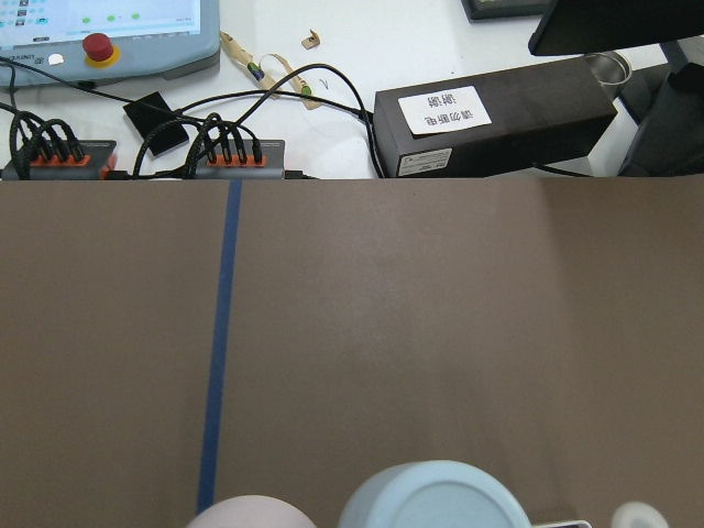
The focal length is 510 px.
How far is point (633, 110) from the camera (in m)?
0.581
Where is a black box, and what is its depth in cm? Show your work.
Pixel: (551, 110)
Endpoints: (378, 143), (611, 103)
Apparent size = sqrt((611 - 378)**2 + (143 - 103)**2) = 236 px
Physical size ~ 23.4 cm
Distance from the camera = focal length * physical size / apparent size = 510 * 23.4 / 236 = 50.6 cm
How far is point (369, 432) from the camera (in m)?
0.327
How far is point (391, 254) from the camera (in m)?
0.383
